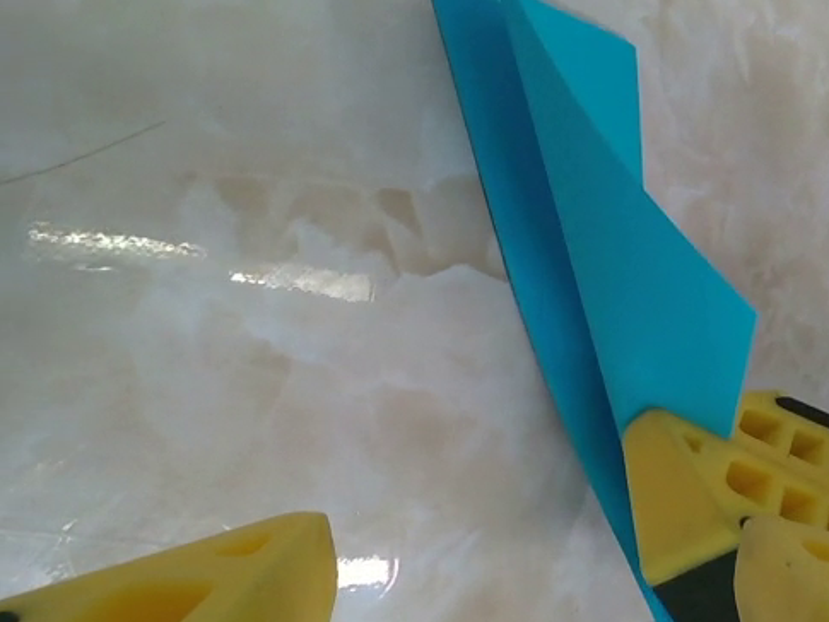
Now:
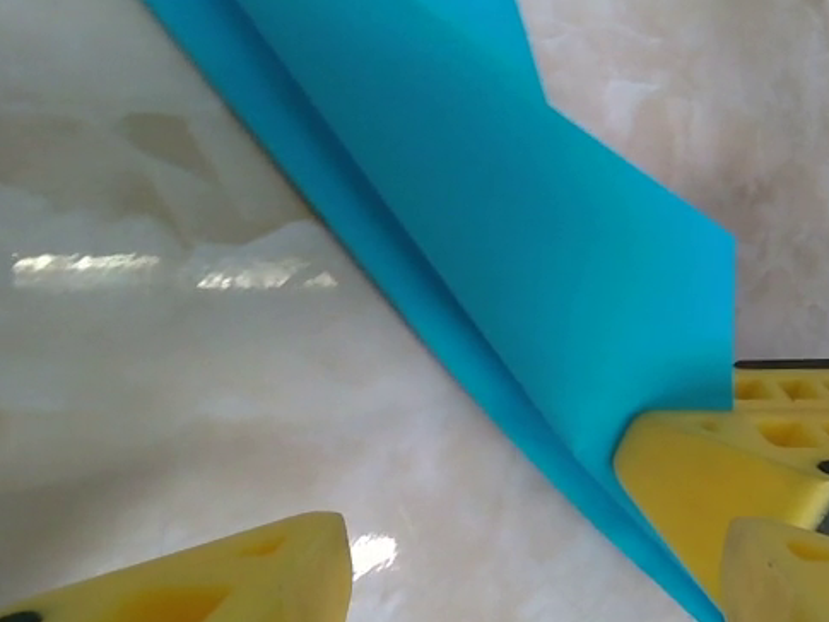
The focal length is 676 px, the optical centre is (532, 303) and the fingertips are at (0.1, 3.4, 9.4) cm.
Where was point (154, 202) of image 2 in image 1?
[385, 244]
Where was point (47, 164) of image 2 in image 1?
[336, 216]
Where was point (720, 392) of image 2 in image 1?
[721, 420]
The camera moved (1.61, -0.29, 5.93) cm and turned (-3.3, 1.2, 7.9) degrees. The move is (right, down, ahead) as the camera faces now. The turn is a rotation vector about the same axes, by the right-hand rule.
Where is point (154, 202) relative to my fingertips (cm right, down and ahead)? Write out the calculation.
Same point in image 1: (385, 244)
Lens distortion: small
Without the rotation = (385, 244) rotated by (3.3, -1.2, -7.9) degrees = (360, 226)
Parallax in x = 360 - 154 = 206 px
Pixels from centre = 360 - 532 = -172 px
Depth = (focal length × move right - pixels from centre × move ahead) / parallax = (676 × 1.61 - (-172) × 5.93) / 206 = (1088.36 - (-1019.96)) / 206 = 2108.32 / 206 = 10.2 cm
Right of the camera = (x - centre x) × depth / focal length = (154 - 532) × 10.2 / 676 = -5.7 cm
Down from the camera = (y - centre y) × depth / focal length = (202 - 303) × 10.2 / 676 = -1.5 cm
Offset = (right, down, depth) - fingertips = (-5.7, -1.5, 10.2) - (0.1, 3.4, 9.4) = (-5.8, -4.9, 0.8) cm
Between the fingers? no
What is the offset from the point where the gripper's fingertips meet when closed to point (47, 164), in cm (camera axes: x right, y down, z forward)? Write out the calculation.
Same point in image 1: (336, 216)
Lens distortion: small
Without the rotation = (336, 216) rotated by (3.3, -1.2, -7.9) degrees = (306, 205)
Parallax in x = 306 - 47 = 259 px
Pixels from centre = 306 - 532 = -226 px
Depth = (focal length × move right - pixels from centre × move ahead) / parallax = (676 × 1.61 - (-226) × 5.93) / 259 = (1088.36 - (-1340.18)) / 259 = 2428.54 / 259 = 9.4 cm
Right of the camera ≈ -6.9 cm
Down from the camera ≈ -2.0 cm
Offset = (right, down, depth) - fingertips = (-6.9, -2.0, 9.4) - (0.1, 3.4, 9.4) = (-7.0, -5.4, 0.0) cm
Between the fingers? no
